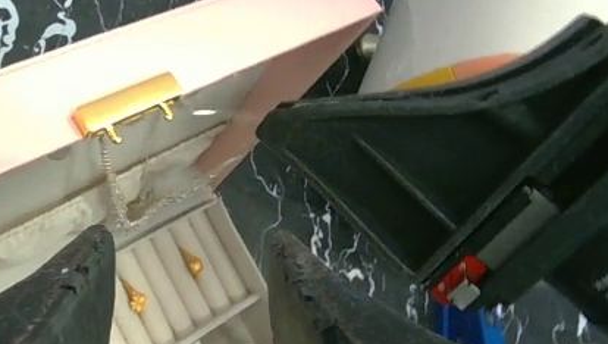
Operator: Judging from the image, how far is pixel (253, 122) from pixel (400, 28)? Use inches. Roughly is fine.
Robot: 8
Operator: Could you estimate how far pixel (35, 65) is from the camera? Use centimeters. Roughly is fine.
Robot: 16
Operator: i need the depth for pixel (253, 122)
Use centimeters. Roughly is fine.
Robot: 30
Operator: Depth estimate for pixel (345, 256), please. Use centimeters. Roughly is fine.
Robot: 52
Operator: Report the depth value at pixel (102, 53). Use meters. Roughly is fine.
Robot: 0.18
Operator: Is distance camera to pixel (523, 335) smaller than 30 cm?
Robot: No.
